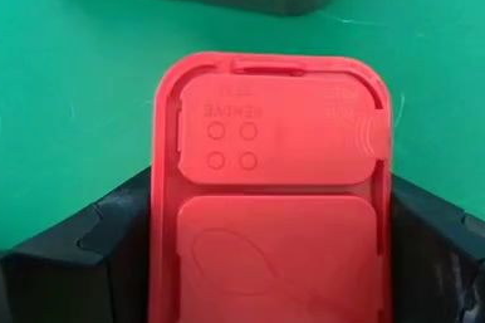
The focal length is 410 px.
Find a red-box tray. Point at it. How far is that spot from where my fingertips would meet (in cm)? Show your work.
Where the fingertips would meet: at (264, 177), depth ≈ 11.0 cm
Red-box tray: at (272, 176), depth ≈ 7.5 cm
Ahead = object depth − fingertip depth = 7.5 − 11.0 = -3.5 cm
Right of the fingertips ≈ -0.2 cm
Down from the fingertips ≈ -0.6 cm
Straight-line distance = √(ahead² + right² + down²) = √((-3.5)² + (-0.2)² + (-0.6)²) = 3.6 cm
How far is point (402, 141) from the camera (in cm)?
17.1
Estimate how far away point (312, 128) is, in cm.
7.7
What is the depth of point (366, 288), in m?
0.07
